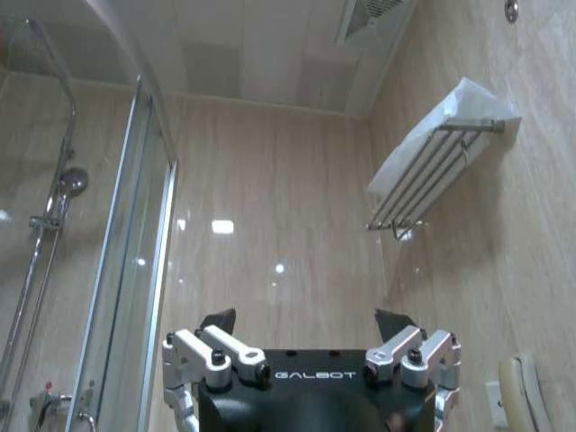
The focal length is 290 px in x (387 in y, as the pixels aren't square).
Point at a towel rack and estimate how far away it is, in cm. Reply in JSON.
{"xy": [428, 171], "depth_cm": 98.8}
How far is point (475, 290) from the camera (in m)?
0.915
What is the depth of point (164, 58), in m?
1.440
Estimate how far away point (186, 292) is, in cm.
131.5
